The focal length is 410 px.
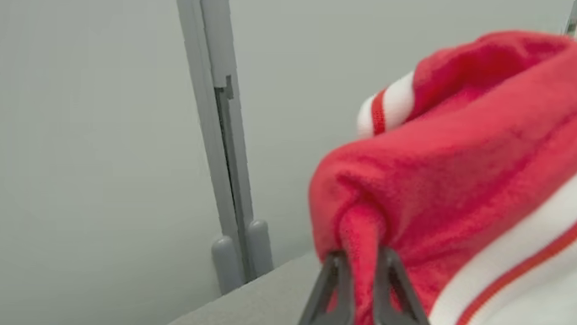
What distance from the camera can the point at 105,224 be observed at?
0.595 m

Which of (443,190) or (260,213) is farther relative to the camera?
(260,213)

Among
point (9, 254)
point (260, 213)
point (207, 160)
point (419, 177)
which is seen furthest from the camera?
point (260, 213)

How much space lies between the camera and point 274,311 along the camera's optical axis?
0.408m

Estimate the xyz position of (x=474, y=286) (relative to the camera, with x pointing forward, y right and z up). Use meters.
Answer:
(0.097, 0.047, -0.031)

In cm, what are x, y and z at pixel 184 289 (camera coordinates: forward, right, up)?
(70.7, -17.2, -21.2)

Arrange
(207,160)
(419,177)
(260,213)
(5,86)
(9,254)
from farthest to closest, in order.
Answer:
(260,213) > (207,160) > (9,254) > (5,86) > (419,177)

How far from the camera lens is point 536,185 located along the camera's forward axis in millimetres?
93

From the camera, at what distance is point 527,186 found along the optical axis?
94 mm

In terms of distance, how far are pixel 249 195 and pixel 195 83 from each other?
21.1 centimetres

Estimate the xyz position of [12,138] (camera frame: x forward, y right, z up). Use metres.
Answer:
(0.506, -0.290, 0.023)

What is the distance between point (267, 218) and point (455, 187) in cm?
69.1

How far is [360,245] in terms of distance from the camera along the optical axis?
0.099 metres

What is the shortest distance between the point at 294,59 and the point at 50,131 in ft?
1.118

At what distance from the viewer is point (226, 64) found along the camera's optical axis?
2.063ft

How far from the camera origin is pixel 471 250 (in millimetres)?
98

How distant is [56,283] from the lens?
581 millimetres

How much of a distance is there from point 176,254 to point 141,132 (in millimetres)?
202

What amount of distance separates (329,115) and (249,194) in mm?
200

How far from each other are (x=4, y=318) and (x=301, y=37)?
21.64 inches

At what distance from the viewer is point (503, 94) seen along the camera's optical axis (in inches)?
3.88

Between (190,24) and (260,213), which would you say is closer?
(190,24)
